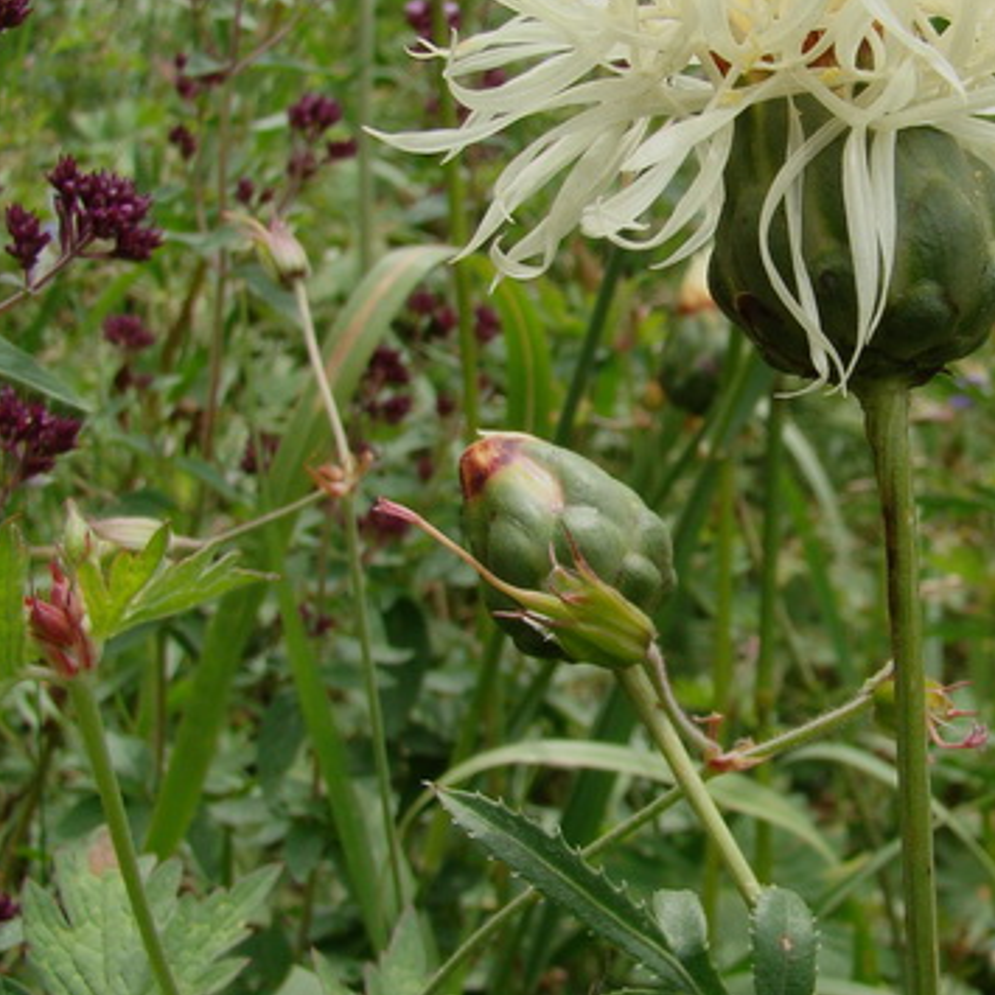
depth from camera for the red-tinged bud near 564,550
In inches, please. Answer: about 7.0 in
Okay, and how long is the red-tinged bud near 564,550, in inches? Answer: about 0.7 in
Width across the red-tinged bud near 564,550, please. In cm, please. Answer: about 1.2 cm
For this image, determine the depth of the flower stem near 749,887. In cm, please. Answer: about 18.1 cm
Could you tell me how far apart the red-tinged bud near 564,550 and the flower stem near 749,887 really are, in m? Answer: about 0.027 m
